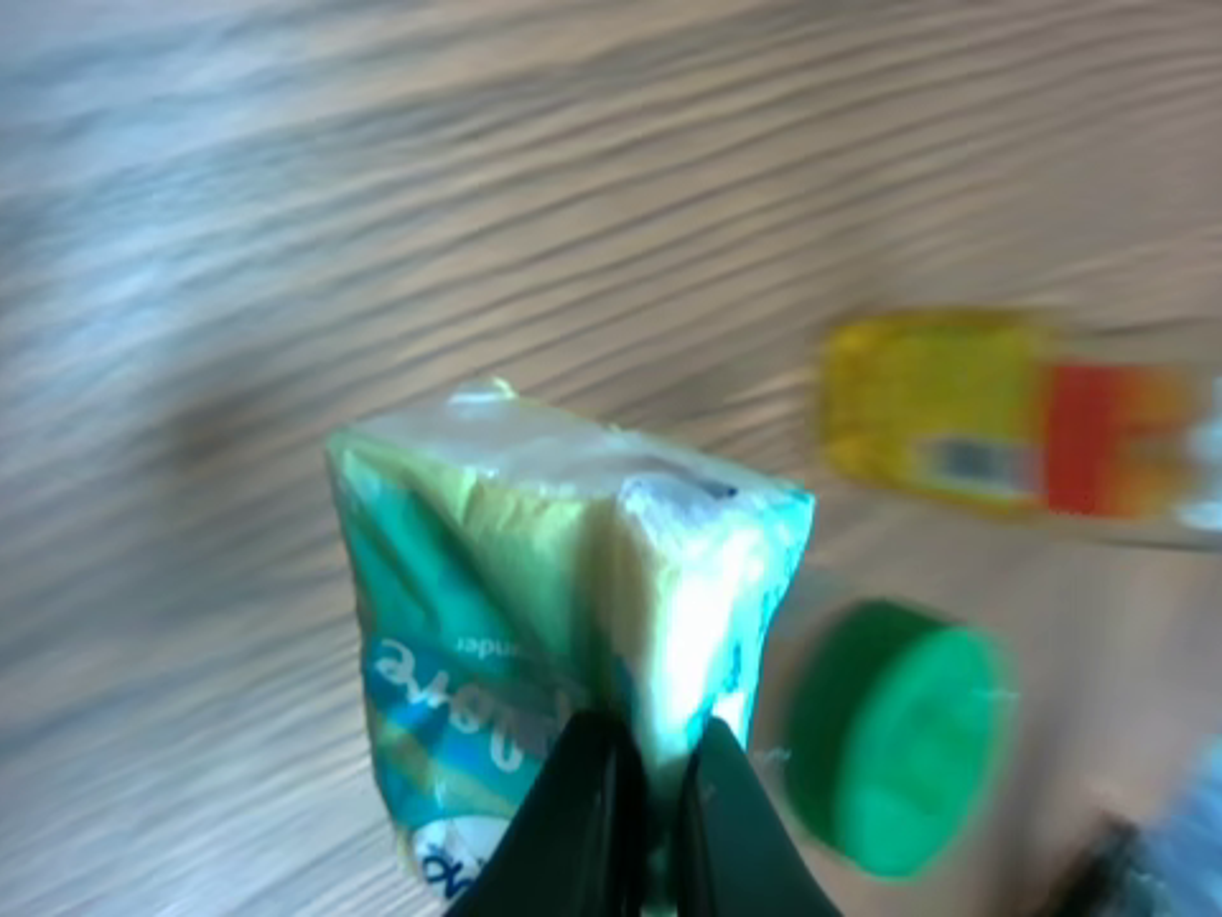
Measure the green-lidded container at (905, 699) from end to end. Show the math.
True size ≈ 5.9 cm
Edge pixels: (835, 848), (948, 622)
Size in pixels = √((948 - 835)² + (848 - 622)²) = 253 px
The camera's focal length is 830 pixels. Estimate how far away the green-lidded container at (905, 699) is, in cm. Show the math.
Distance from the camera = focal length × true size / size in pixels = 830 × 5.9 / 253 = 19.4 cm
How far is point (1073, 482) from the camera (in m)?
0.218
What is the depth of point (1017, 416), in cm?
22.7
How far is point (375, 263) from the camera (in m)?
0.181
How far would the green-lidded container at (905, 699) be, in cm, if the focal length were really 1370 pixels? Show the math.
Distance from the camera = focal length × true size / size in pixels = 1370 × 5.9 / 253 = 31.9 cm
